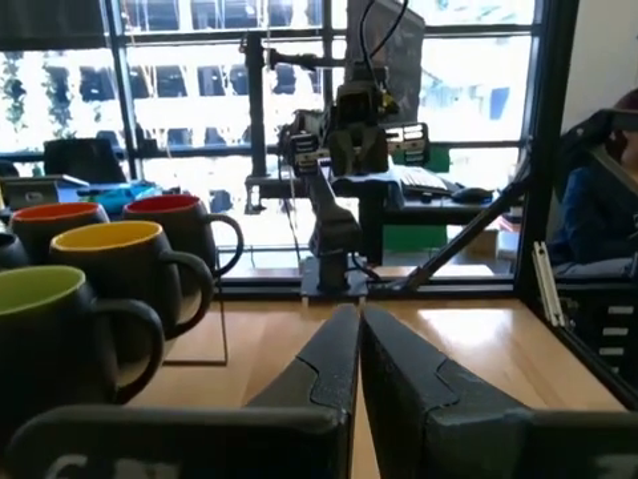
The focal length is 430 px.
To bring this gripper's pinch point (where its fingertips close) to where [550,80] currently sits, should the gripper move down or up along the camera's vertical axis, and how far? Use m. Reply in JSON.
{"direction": "up", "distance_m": 0.279}

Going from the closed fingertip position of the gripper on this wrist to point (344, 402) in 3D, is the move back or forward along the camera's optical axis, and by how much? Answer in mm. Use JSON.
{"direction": "back", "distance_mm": 49}

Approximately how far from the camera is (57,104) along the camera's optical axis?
344.5 cm

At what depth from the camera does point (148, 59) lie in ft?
11.20

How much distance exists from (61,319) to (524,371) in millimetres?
576

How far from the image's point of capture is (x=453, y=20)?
3.37 metres

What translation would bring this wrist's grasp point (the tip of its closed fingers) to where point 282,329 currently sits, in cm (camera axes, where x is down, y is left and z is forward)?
(13.1, 7.1, 61.4)

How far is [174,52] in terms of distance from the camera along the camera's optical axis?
340.7cm

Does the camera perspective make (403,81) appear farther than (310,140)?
Yes

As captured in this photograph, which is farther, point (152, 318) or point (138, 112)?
point (138, 112)

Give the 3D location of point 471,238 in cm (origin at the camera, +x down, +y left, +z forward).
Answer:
(-0.1, -27.8, 78.9)

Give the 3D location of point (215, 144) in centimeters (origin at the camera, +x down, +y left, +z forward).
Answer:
(-78.5, 85.4, 355.6)

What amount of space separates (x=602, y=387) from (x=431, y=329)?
0.805 feet

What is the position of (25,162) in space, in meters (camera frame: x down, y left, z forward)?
(-0.621, 2.385, 3.450)

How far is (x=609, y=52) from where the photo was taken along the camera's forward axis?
289.2 centimetres

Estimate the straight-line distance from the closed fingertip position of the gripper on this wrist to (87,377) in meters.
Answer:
0.22

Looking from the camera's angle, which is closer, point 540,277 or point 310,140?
point 310,140

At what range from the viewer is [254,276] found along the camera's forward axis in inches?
36.33

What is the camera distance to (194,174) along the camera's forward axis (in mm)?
3604

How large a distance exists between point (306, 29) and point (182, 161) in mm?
1461

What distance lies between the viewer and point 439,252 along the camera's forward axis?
0.81m

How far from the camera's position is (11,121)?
3.46m

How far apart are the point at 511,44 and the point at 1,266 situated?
3845mm

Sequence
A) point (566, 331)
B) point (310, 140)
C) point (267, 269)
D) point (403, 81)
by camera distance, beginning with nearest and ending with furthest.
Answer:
point (310, 140)
point (566, 331)
point (267, 269)
point (403, 81)

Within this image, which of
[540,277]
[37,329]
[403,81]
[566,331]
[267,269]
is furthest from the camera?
[403,81]

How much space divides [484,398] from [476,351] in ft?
2.11

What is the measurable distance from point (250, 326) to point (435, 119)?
3.18m
